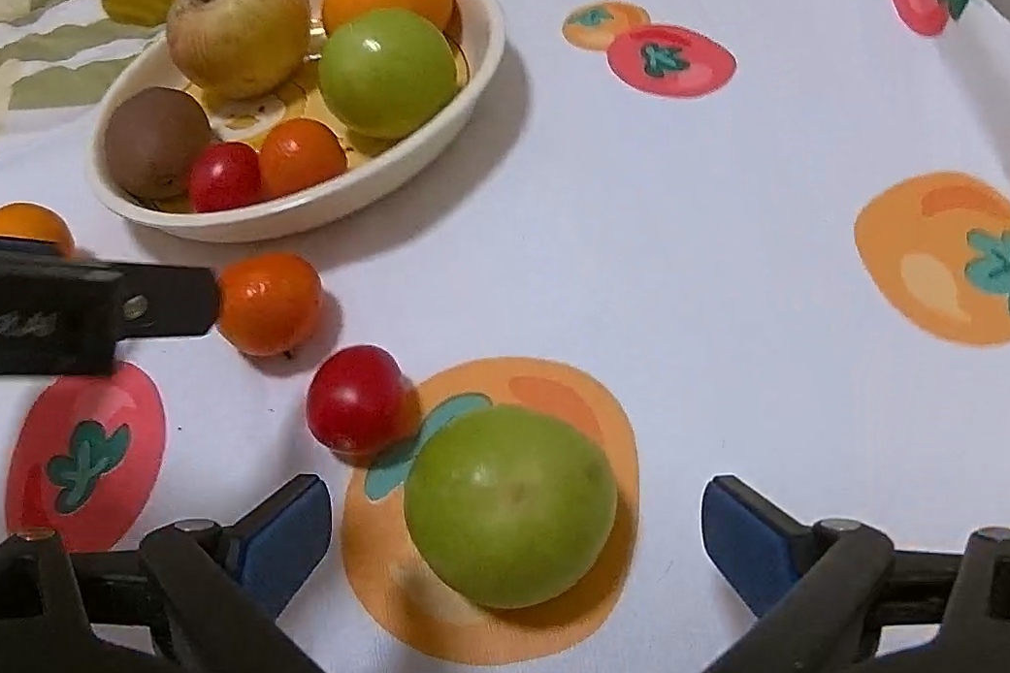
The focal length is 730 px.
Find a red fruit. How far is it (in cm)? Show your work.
Location: (356, 390)
Opposite edges: (346, 455), (363, 345)
Size in the image = sqrt((363 - 346)**2 + (455 - 345)**2) = 111 px
Real size ~ 3.3 cm
Distance = focal length * real size / size in the image = 730 * 3.3 / 111 = 21.7 cm
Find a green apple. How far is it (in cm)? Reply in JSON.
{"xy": [389, 71], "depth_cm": 26.3}
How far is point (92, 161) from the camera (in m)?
0.27
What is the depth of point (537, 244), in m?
0.26
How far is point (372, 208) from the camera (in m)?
0.28
